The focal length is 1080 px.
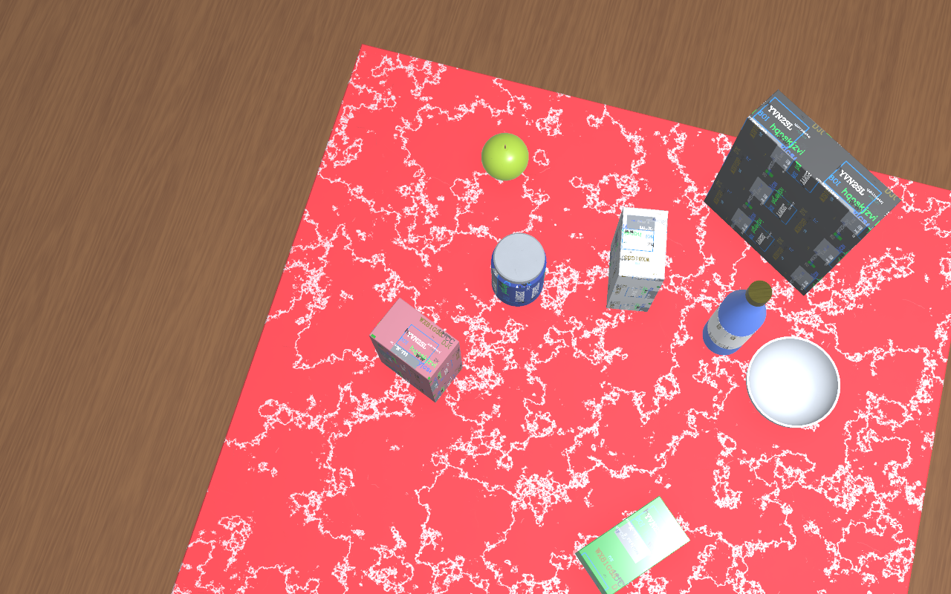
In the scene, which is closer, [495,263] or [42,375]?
[495,263]

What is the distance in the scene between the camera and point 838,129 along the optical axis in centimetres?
266.8

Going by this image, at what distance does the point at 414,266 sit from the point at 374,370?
0.168 meters

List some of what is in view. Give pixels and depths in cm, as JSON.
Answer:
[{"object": "bottle", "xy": [737, 318], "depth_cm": 141.8}, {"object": "box", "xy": [796, 193], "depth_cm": 138.7}]

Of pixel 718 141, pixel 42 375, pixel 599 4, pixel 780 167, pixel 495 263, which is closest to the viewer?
pixel 780 167

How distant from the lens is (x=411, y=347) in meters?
1.408

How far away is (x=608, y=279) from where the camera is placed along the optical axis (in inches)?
62.59

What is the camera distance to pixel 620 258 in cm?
143.7

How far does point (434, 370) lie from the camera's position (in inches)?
55.10

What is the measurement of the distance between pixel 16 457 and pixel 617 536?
1.626 meters

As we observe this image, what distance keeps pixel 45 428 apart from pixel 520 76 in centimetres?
142.2

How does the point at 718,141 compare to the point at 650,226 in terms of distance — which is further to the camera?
the point at 718,141

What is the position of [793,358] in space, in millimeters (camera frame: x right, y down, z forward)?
(456, 88, 1550)

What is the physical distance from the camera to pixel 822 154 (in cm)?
133.4

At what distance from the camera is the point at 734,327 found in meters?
1.433

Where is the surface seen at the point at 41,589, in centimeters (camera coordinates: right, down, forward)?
(-96.6, 65.2, 240.1)

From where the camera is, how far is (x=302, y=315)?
159.6 cm

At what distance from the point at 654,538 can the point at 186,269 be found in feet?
5.064
